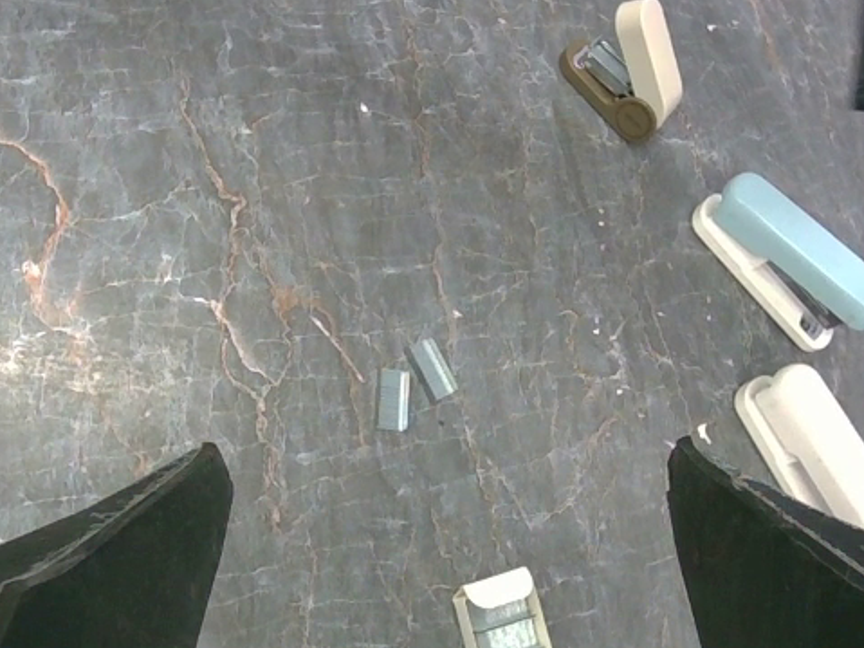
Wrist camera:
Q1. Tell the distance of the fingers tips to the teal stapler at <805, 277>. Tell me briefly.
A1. Around 320mm to the teal stapler at <805, 277>.

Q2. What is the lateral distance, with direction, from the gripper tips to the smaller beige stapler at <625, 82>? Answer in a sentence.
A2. I'd say 92mm right.

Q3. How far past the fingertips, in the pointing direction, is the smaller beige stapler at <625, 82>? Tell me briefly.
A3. 299mm forward.

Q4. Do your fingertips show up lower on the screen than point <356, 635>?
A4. No.

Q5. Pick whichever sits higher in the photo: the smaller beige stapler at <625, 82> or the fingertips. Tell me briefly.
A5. The smaller beige stapler at <625, 82> is higher in the photo.

